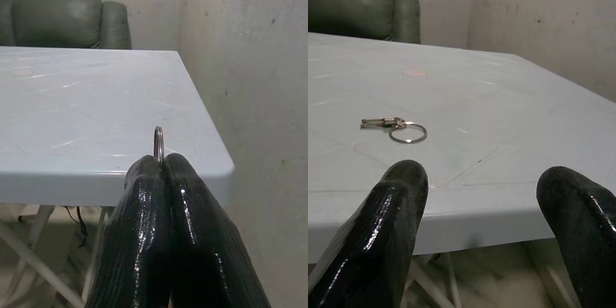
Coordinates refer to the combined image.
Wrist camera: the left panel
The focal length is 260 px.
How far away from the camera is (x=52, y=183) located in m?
0.25

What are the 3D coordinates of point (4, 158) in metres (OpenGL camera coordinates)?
(-0.156, -0.004, -0.262)

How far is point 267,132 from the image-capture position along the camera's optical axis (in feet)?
1.53

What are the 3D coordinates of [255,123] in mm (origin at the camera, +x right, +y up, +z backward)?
(201, 62, -521)

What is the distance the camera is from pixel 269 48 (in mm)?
469

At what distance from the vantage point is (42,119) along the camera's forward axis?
13.89 inches

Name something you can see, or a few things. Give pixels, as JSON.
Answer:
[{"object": "thin metal ring", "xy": [159, 143]}]

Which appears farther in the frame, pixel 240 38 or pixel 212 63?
pixel 212 63

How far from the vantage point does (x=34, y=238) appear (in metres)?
0.59

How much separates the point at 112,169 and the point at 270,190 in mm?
312

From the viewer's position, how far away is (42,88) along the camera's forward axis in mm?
479

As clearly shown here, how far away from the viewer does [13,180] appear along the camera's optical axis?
0.831 feet

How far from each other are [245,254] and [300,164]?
35.0 centimetres

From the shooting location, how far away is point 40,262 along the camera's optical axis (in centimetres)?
59.5

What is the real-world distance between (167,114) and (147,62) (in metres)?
0.41

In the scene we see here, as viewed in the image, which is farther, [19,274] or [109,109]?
[19,274]

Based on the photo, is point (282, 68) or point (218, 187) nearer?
point (218, 187)

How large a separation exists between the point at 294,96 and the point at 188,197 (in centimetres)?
38.5
